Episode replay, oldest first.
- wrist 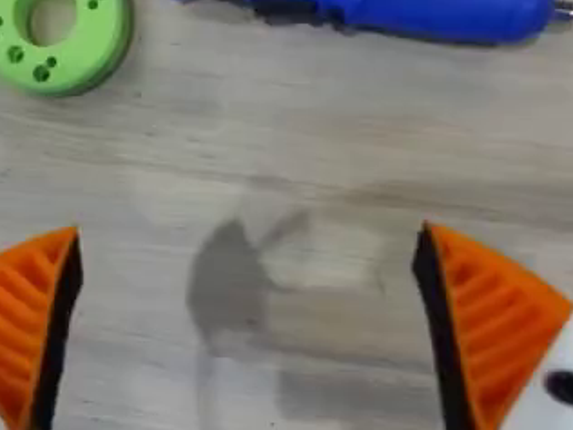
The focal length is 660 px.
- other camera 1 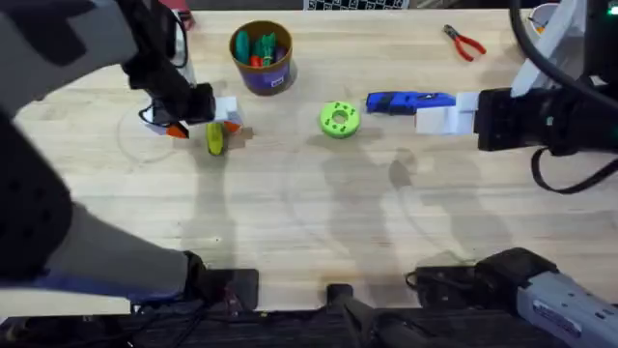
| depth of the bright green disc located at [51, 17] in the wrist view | 15.0 in |
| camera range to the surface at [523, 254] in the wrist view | 14.6 in |
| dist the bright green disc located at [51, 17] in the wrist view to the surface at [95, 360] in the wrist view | 8.0 in |
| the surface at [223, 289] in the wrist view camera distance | 14.8 in |
